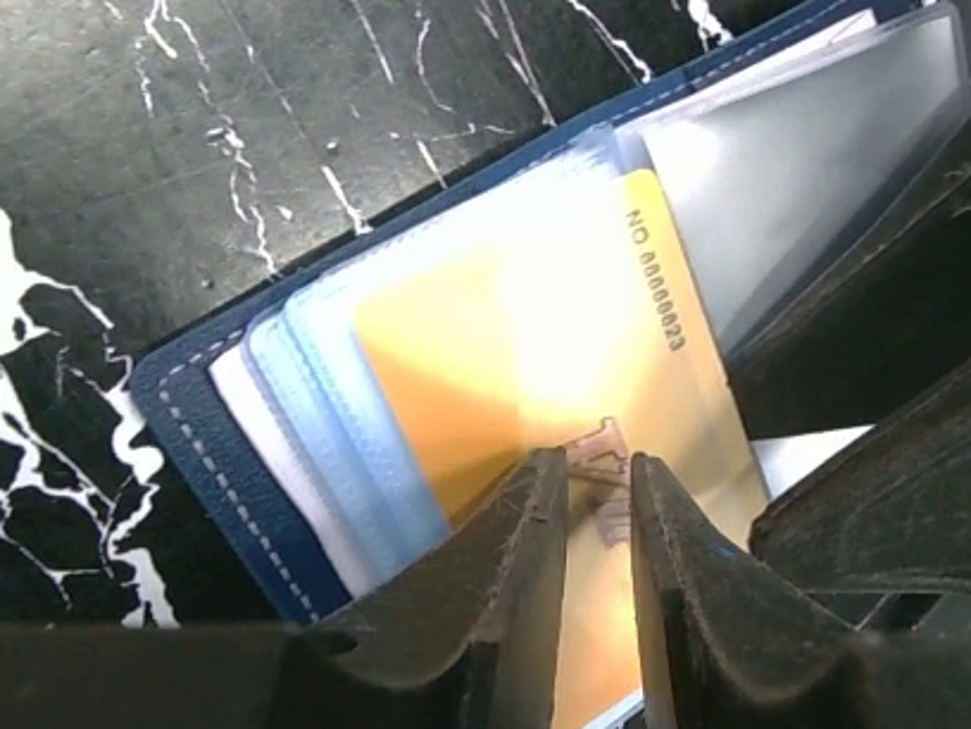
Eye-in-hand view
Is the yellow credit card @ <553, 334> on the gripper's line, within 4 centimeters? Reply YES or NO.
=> YES.
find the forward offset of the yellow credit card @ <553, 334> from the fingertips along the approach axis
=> 0.017 meters.
